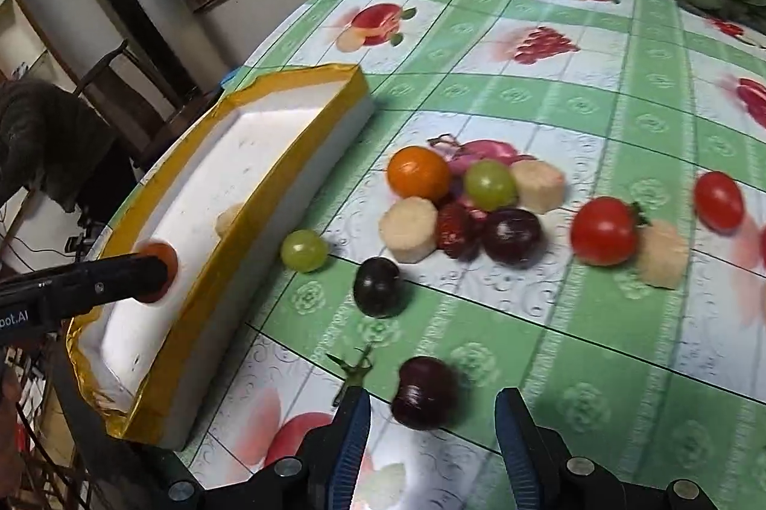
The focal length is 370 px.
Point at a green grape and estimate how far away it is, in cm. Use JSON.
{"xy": [303, 249], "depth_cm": 19.1}
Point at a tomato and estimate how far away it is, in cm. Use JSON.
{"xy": [718, 200], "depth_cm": 13.9}
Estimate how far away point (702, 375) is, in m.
0.128
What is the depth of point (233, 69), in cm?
155.8
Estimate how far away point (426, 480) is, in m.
0.141
